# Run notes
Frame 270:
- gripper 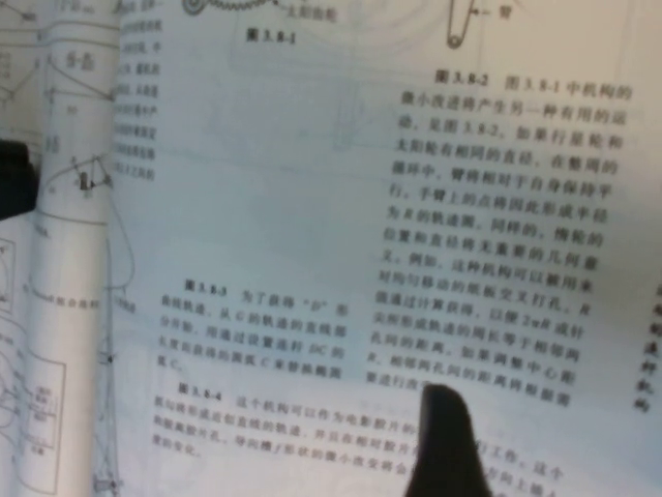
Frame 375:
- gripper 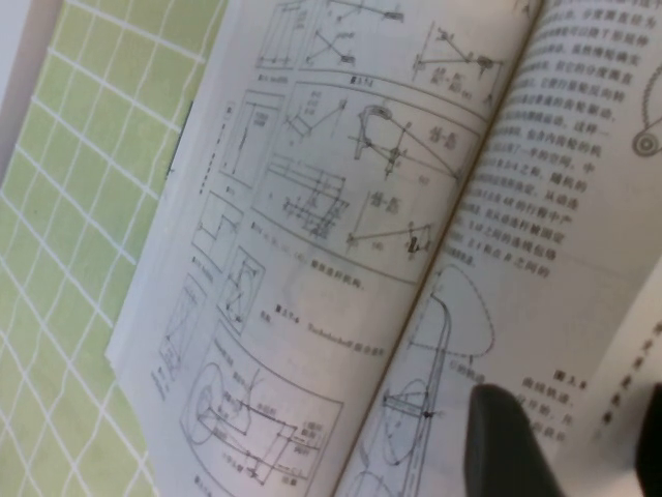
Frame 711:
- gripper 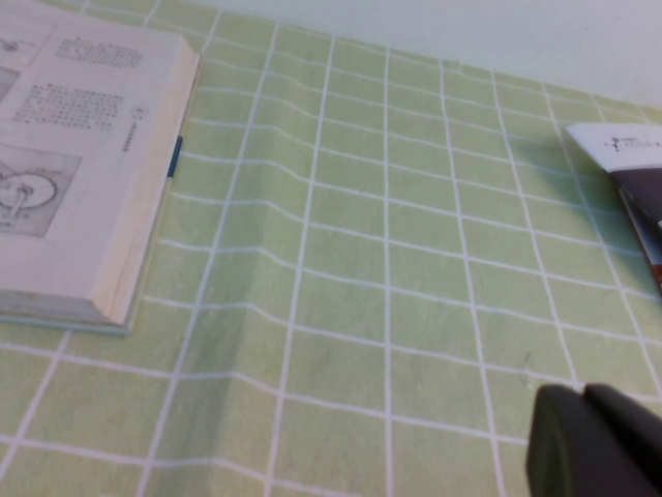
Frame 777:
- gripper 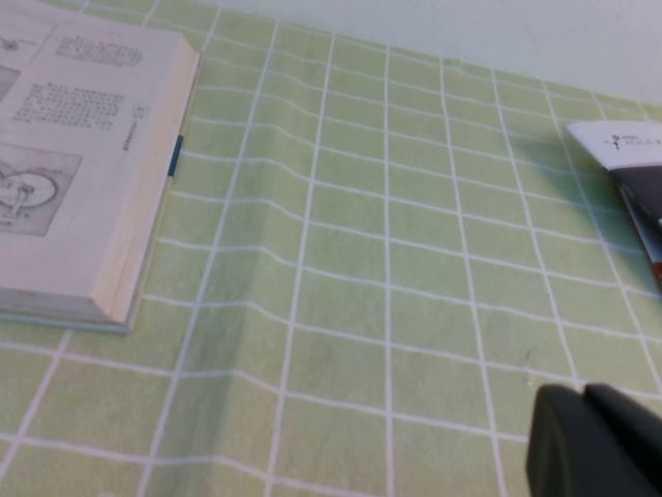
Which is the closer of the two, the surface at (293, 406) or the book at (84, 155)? The surface at (293, 406)
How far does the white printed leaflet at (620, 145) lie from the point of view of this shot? ~462 millimetres
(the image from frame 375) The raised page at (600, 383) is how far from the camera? ~155 millimetres
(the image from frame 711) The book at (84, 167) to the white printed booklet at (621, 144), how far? ~372 millimetres
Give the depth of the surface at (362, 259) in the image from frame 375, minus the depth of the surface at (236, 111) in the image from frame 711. -218 millimetres
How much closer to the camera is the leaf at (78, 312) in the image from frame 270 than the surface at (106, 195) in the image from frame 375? 198 millimetres
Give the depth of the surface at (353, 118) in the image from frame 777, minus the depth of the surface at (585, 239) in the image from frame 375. 287 millimetres
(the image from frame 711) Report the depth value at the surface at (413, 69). ~528 millimetres
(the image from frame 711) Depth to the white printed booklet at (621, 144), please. ~467 millimetres
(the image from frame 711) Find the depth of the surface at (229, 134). ~396 millimetres
